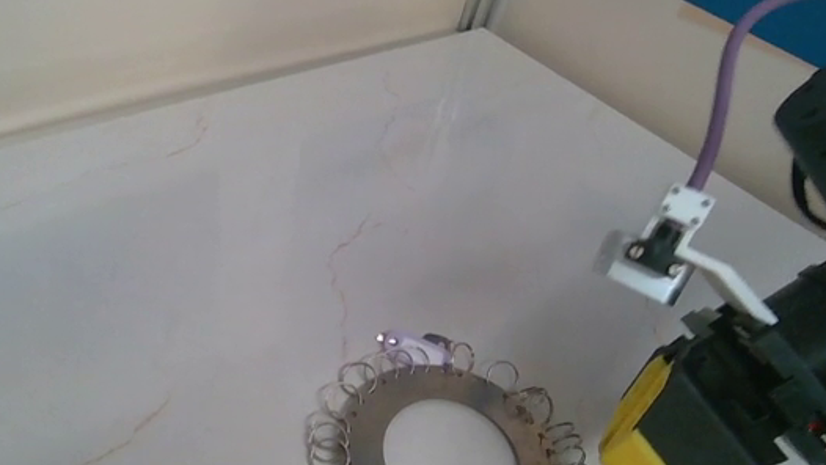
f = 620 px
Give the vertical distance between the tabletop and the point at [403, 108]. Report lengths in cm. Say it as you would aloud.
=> zero centimetres
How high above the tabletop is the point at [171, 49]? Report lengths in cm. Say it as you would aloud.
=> three centimetres
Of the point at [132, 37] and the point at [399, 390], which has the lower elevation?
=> the point at [399, 390]
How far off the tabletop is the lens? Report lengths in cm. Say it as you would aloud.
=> thirty-three centimetres
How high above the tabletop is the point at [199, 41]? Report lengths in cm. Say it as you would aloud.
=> three centimetres
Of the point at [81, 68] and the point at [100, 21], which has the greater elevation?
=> the point at [100, 21]
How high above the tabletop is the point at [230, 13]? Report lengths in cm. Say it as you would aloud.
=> five centimetres
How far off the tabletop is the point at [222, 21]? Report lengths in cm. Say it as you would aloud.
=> five centimetres
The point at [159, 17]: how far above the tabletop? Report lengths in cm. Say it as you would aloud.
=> six centimetres
